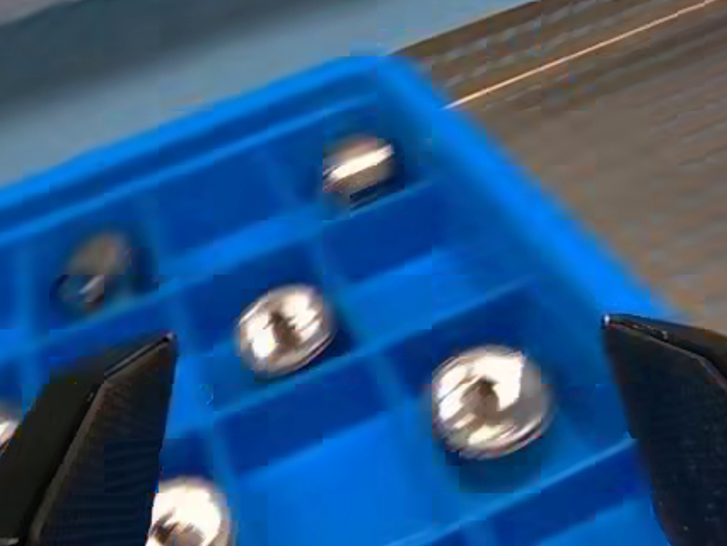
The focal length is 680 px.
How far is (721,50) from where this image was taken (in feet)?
1.178

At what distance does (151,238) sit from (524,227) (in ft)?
0.477

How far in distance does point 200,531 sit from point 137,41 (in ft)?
1.253

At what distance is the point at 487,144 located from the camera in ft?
0.748

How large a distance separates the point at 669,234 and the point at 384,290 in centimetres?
12.0

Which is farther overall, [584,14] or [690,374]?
[584,14]

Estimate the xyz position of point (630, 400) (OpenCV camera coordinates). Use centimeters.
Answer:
(3.9, 1.8, 10.0)

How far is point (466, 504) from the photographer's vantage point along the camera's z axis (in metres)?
0.197

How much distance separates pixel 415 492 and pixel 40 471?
0.154 m

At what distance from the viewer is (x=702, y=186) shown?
0.295 m

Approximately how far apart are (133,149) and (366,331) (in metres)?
0.112

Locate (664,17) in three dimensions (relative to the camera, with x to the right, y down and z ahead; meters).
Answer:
(0.171, -0.145, 0.384)

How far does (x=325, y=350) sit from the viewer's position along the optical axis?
23.1 cm

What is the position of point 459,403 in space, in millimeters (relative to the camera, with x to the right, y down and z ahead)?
(29, 39, 204)

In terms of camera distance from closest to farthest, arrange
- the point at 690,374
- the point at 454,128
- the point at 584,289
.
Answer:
the point at 690,374 < the point at 584,289 < the point at 454,128

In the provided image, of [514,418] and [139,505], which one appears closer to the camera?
[139,505]

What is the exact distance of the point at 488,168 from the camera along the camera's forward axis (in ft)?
0.719

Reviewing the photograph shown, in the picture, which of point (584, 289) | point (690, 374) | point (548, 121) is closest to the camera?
point (690, 374)

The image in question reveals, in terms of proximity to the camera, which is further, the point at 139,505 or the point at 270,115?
the point at 270,115

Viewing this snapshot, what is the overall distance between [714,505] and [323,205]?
212mm

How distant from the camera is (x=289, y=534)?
7.91 inches

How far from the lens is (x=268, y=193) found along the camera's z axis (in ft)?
0.905

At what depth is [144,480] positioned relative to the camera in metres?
0.087
